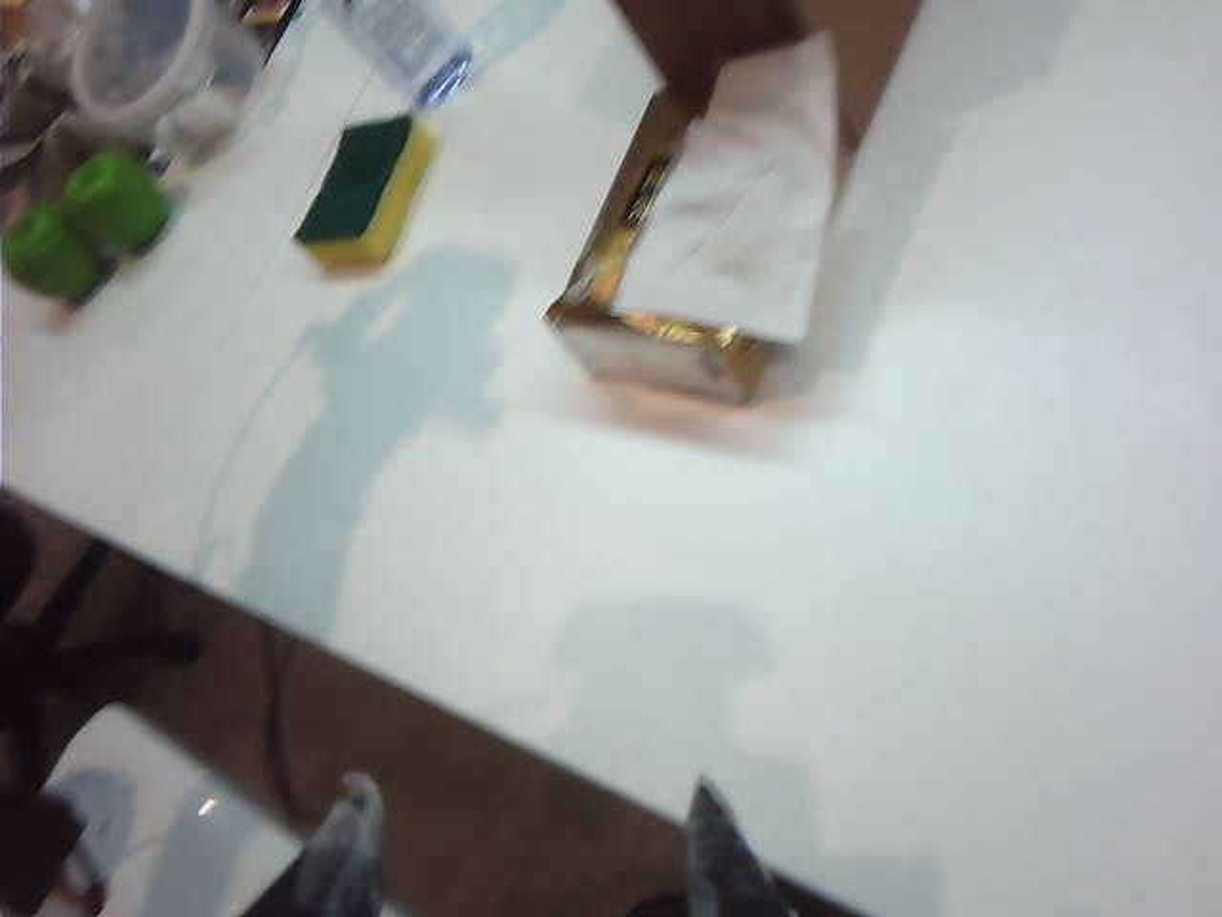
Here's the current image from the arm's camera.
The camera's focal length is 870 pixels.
Q1. From the box @ (715, 362), which vertical direction in the image leads to the sponge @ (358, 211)? Say up or down.
A1. Up.

Q2. If the robot picked up the sponge and carried it to the box @ (715, 362), would that object end up farther from the camera or closer to it than where it started?
A2. Closer.

Q3. If the robot picked up the sponge, which horizontal direction would it need to carry it to reach the box @ (715, 362)?
A3. Right.

